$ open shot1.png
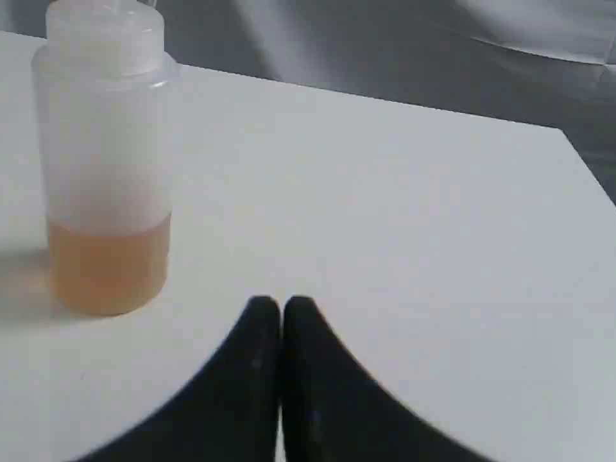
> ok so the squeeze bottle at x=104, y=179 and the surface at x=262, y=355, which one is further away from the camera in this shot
The squeeze bottle at x=104, y=179
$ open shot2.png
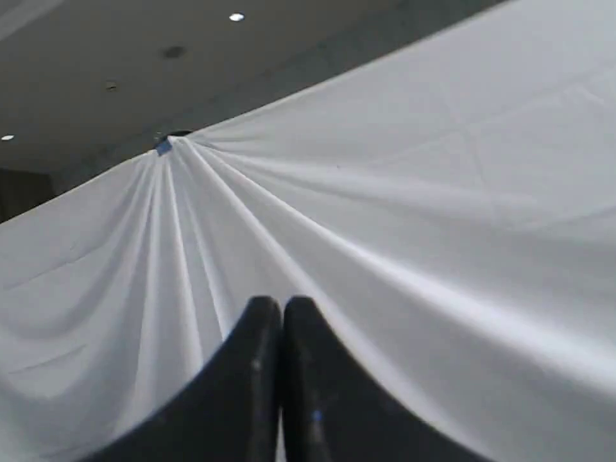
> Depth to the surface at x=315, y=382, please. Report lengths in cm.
8 centimetres
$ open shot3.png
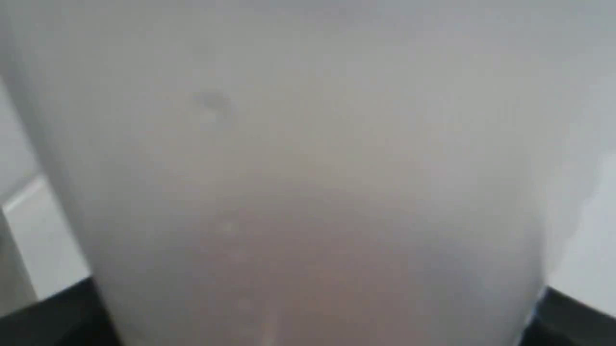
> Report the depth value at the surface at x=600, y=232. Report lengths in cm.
22 centimetres
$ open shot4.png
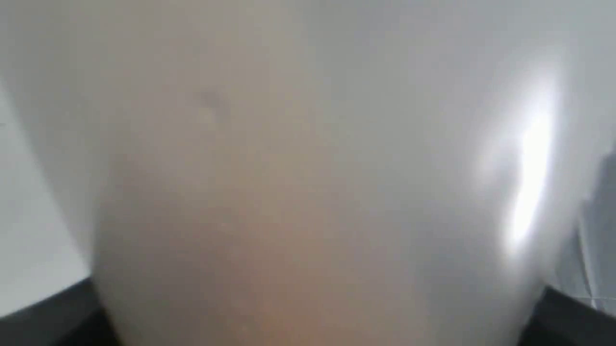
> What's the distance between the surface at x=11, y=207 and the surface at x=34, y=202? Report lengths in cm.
1 centimetre
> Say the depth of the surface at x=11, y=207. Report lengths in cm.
20 centimetres
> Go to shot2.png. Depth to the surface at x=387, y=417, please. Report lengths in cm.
7 centimetres
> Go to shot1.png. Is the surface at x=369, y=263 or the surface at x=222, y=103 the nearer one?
The surface at x=369, y=263
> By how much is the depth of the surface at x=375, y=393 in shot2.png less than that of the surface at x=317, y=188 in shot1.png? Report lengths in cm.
43 centimetres
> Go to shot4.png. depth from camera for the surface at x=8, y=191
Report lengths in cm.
20 centimetres
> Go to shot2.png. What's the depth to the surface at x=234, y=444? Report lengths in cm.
6 centimetres
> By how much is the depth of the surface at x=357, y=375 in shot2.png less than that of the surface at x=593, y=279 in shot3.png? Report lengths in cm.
11 centimetres
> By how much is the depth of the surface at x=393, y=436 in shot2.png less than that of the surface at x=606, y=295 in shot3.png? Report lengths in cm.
12 centimetres
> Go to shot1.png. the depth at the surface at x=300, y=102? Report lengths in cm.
65 centimetres
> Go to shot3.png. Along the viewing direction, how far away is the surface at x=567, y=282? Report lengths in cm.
20 centimetres
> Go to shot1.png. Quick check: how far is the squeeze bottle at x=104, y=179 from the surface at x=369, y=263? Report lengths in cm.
22 centimetres
